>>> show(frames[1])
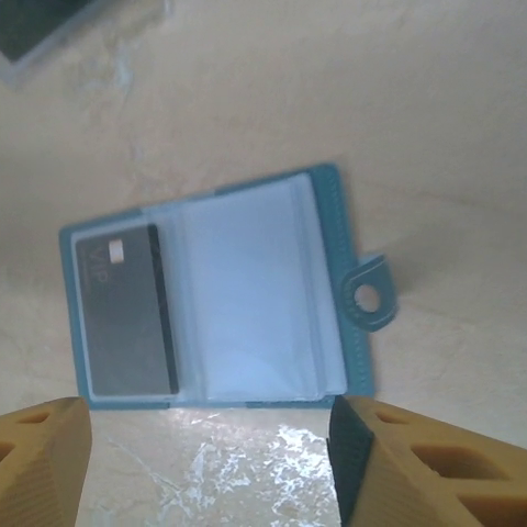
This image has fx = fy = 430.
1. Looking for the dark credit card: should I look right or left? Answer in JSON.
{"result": "left"}
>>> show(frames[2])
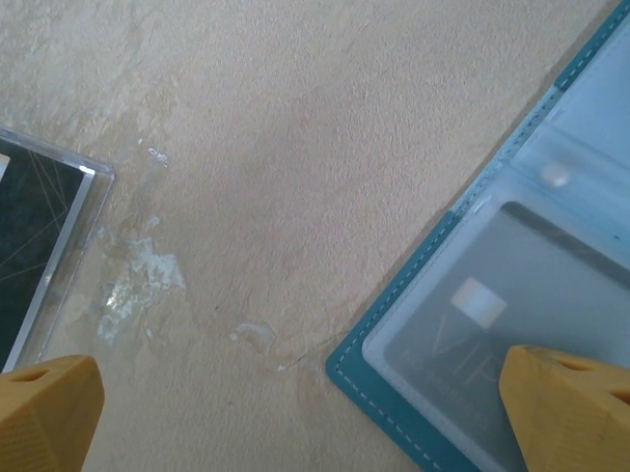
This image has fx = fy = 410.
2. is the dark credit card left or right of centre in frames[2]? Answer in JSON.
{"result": "right"}
